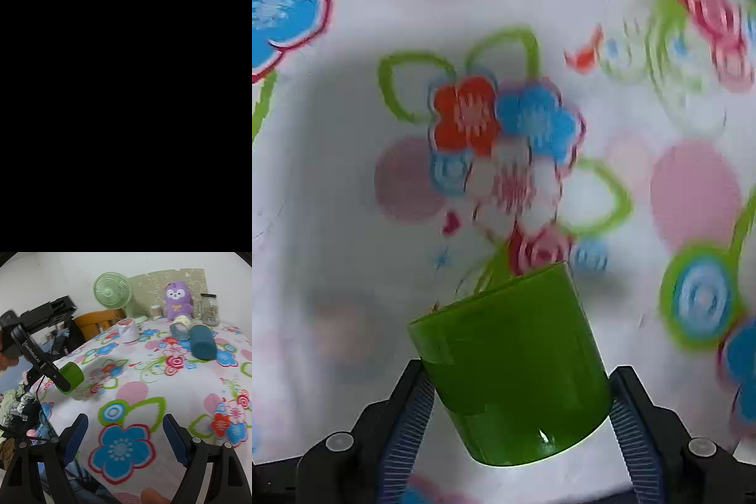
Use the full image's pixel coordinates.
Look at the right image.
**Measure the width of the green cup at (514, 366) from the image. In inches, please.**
Around 1.7 in across.

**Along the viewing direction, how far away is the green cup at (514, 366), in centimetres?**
Maybe 9.1 cm.

